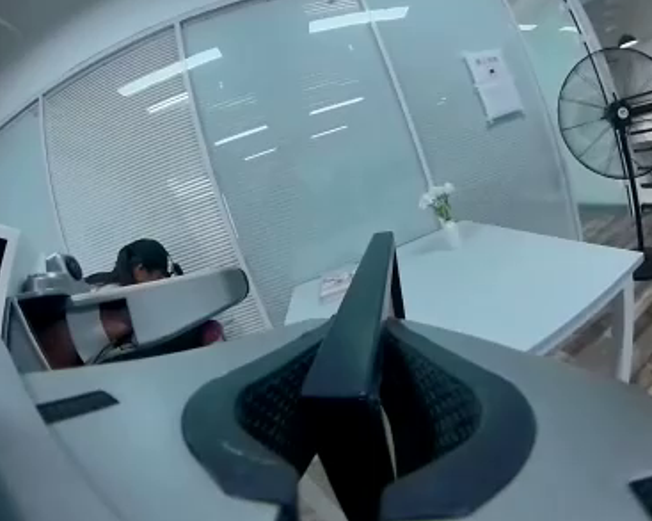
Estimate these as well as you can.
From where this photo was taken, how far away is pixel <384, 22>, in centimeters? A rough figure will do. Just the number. 112
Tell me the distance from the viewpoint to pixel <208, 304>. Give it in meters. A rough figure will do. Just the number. 0.15
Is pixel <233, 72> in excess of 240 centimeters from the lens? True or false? false
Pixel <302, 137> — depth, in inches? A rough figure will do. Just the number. 50
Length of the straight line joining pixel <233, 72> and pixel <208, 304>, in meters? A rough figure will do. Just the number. 1.49
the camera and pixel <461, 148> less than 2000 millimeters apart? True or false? true
